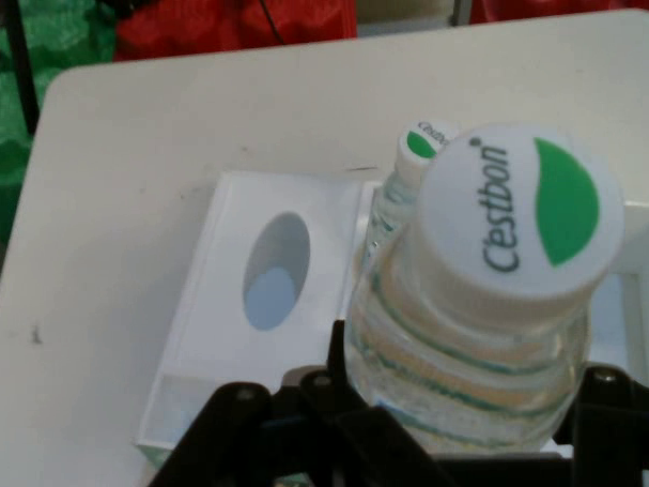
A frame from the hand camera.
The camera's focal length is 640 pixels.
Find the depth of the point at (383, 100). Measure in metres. Approximately 0.591 metres.
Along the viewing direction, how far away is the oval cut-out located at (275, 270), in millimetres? Approximately 493 millimetres.
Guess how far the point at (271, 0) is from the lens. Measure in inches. About 34.7 inches from the camera.
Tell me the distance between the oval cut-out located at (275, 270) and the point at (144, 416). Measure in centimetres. approx 16.5 centimetres
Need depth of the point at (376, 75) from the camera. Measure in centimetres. It's 61.0 centimetres away.
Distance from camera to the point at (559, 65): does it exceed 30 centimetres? Yes.
